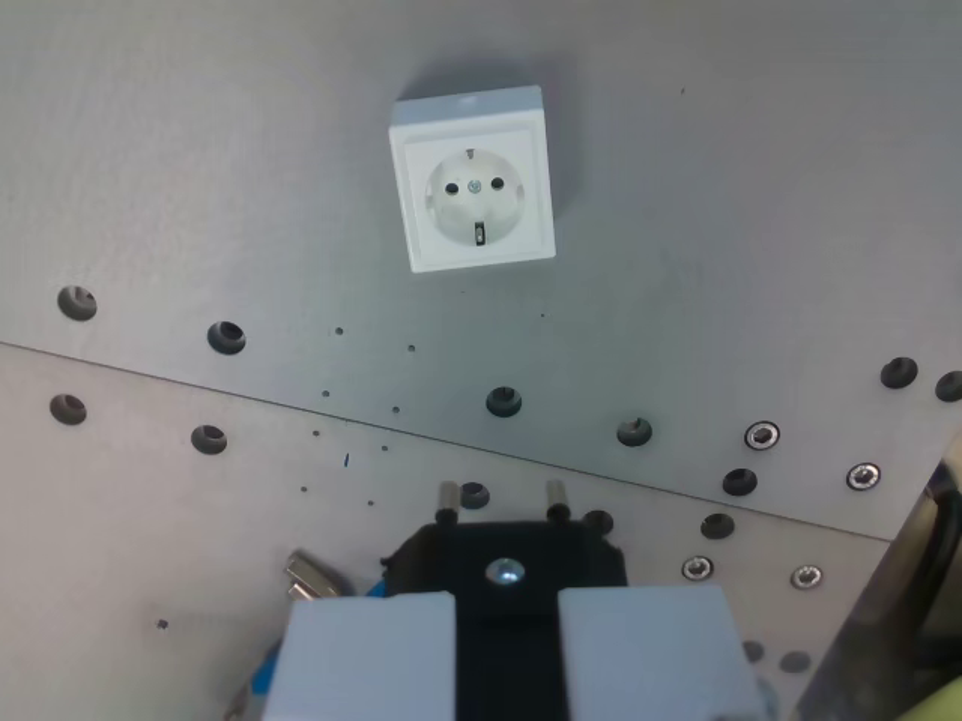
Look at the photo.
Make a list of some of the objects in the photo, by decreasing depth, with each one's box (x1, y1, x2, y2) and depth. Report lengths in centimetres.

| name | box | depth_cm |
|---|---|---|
| metal screw | [791, 565, 824, 590] | 51.9 |
| metal screw | [681, 556, 714, 581] | 51.5 |
| metal screw | [846, 463, 881, 491] | 48.6 |
| metal screw | [744, 421, 780, 451] | 47.4 |
| white power socket | [389, 86, 555, 272] | 36.9 |

